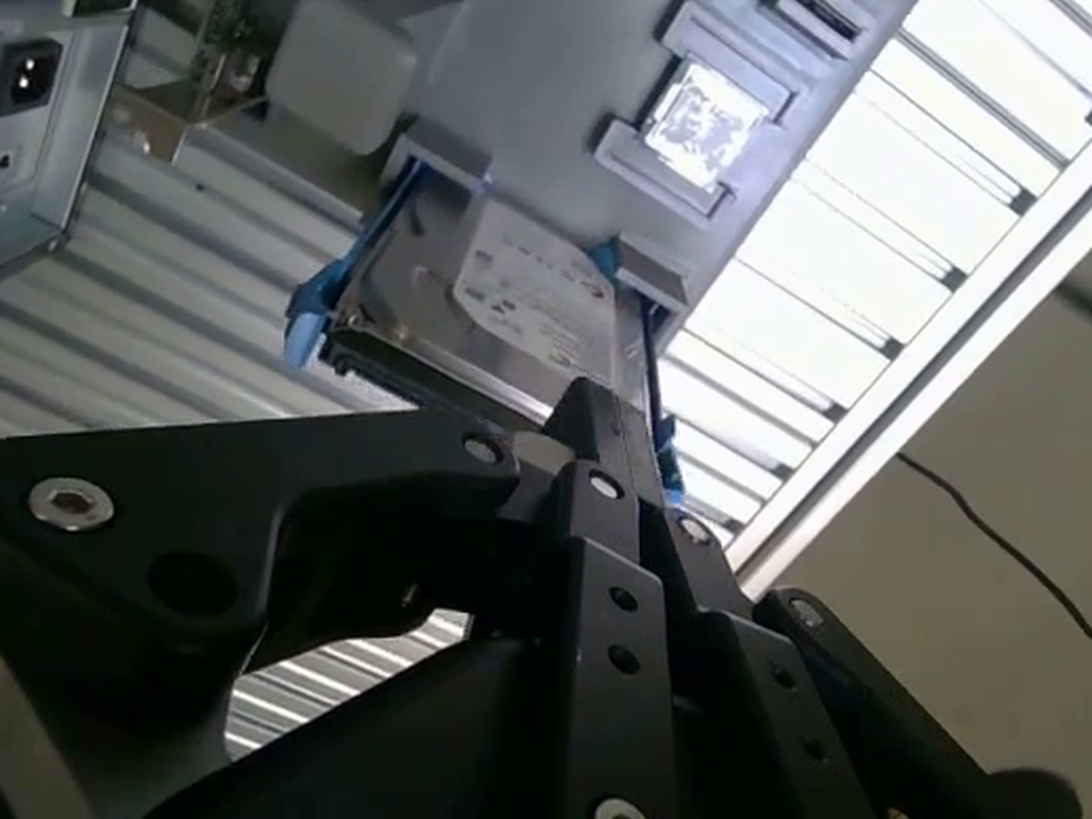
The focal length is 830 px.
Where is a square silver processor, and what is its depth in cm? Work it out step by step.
Pixel: (703, 125)
Edge pixels: (662, 97), (741, 153)
Size in the image = √((741 - 662)² + (153 - 97)²) = 97 px
Actual size ≈ 3.7 cm
Depth = focal length × actual size / size in the image = 830 × 3.7 / 97 = 31.7 cm
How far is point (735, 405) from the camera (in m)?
0.399
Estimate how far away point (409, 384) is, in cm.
22.1
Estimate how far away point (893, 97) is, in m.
0.325
